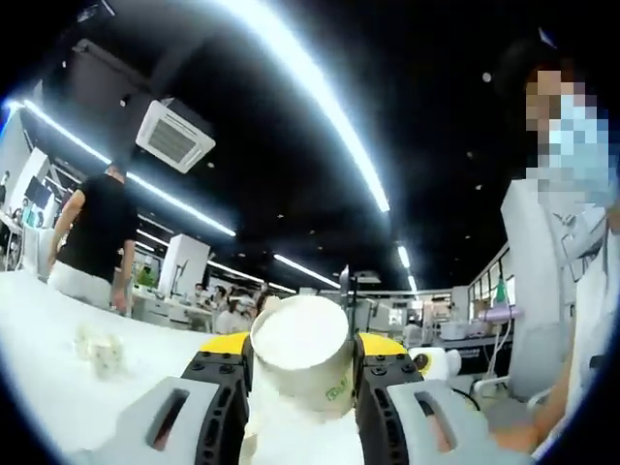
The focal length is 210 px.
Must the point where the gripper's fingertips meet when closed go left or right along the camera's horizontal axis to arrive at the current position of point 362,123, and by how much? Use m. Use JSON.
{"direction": "right", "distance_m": 0.555}

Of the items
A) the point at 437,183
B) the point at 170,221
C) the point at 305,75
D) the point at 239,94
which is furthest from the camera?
the point at 170,221

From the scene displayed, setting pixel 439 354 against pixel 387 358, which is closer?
pixel 387 358

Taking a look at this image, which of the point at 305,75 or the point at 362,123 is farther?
the point at 362,123

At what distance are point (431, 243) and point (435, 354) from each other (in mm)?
4155

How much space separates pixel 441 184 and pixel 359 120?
56.75 inches

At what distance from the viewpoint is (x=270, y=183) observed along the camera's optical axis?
9.402 feet

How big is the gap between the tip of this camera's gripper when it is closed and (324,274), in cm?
583.7

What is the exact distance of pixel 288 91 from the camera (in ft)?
5.139

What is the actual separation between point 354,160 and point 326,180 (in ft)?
1.691

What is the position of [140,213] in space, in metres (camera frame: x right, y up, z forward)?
(-4.729, 0.818, 4.352)

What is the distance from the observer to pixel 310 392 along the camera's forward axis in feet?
0.296

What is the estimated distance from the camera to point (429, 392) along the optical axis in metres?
0.050

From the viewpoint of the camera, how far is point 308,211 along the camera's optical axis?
11.118ft

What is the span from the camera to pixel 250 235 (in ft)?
14.833

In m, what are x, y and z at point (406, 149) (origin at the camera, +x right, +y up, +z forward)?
(1.103, 1.038, 1.936)

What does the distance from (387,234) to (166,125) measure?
3838 mm

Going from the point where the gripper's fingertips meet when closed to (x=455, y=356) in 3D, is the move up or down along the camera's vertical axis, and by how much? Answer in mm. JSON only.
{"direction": "down", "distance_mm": 96}

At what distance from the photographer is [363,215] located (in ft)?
10.639

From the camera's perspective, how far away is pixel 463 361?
1682 millimetres

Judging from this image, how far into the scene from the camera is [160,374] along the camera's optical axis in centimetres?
34.2

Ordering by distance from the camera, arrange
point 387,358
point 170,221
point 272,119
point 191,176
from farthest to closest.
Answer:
point 170,221 > point 191,176 > point 272,119 > point 387,358

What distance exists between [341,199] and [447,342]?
2542 mm

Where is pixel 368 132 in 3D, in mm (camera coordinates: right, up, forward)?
(632, 1146, 1847)

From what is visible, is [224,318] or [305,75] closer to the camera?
[305,75]

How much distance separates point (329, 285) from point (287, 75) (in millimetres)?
5309

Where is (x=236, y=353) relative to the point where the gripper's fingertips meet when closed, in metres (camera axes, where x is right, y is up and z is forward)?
(-0.031, -0.002, -0.041)
